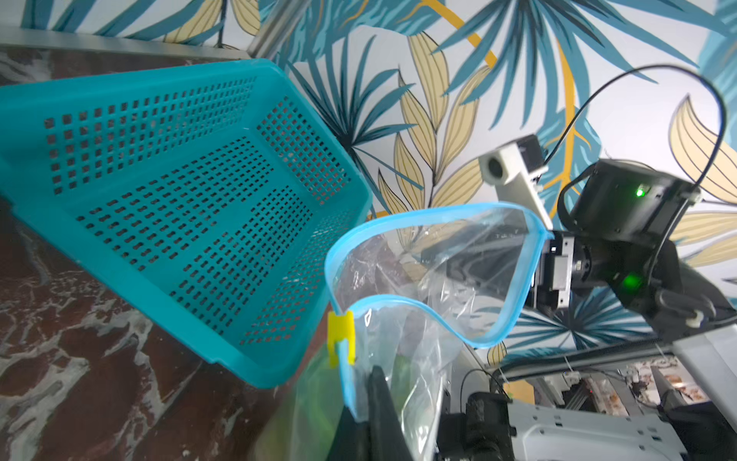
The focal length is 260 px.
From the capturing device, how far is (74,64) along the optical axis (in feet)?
0.983

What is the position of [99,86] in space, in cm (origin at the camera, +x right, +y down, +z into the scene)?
(-20.9, -10.4, 20.0)

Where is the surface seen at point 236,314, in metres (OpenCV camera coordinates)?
(-0.159, 0.096, 0.312)

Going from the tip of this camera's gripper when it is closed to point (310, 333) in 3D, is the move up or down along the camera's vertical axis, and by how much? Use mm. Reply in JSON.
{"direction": "down", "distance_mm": 45}

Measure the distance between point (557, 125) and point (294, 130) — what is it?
0.477 m

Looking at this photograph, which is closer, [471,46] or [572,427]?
[572,427]

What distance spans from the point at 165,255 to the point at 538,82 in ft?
2.024

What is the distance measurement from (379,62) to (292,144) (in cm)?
25.0

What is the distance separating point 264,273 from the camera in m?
0.359

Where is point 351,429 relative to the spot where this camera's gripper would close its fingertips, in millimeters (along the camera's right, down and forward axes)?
(-4, -3, -29)

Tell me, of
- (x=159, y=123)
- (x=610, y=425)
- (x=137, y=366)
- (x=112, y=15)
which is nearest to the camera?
(x=137, y=366)

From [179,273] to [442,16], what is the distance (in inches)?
22.01

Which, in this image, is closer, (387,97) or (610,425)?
(610,425)

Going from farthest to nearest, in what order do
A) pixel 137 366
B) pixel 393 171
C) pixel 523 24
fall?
1. pixel 393 171
2. pixel 523 24
3. pixel 137 366

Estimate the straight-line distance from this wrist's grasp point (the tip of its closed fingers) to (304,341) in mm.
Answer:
168

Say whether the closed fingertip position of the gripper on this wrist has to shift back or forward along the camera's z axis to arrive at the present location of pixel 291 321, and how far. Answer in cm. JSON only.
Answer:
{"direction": "forward", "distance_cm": 17.7}

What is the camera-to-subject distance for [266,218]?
0.396 metres

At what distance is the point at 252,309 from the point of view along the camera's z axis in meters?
0.324

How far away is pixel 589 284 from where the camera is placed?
0.833 feet

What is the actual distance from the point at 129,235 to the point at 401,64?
1.673 feet

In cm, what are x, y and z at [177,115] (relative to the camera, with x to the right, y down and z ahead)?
(-21.3, -11.9, 28.8)

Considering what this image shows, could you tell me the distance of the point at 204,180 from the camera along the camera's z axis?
1.129 feet

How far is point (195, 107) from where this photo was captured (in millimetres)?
303

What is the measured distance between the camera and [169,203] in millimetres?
300

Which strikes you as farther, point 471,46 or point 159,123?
point 471,46

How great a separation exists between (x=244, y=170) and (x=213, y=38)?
0.276m

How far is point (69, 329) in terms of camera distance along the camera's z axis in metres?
0.208
